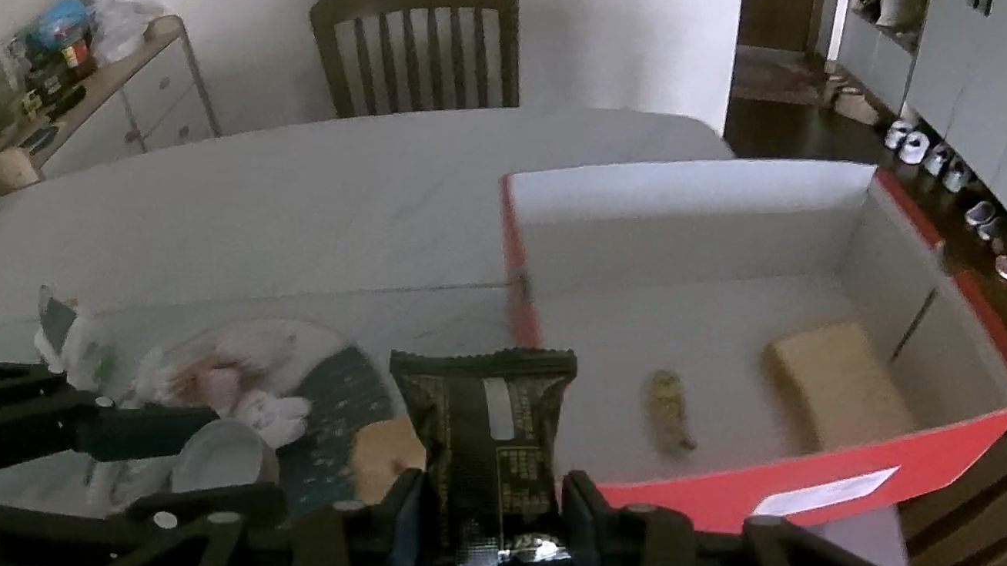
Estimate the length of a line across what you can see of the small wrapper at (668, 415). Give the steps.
Real size ≈ 5.1 cm
Edges: (658, 371), (677, 455)
Size in the image = √((677 − 658)² + (455 − 371)²) = 86 px
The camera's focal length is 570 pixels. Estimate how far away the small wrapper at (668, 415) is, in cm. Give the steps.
Depth = focal length × real size ÷ size in the image = 570 × 5.1 ÷ 86 = 33.8 cm
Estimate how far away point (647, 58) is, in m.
1.104
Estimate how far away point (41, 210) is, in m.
0.567
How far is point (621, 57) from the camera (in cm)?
110.5
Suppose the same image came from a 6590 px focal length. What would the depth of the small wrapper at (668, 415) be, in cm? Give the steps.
Depth = focal length × real size ÷ size in the image = 6590 × 5.1 ÷ 86 = 390.8 cm
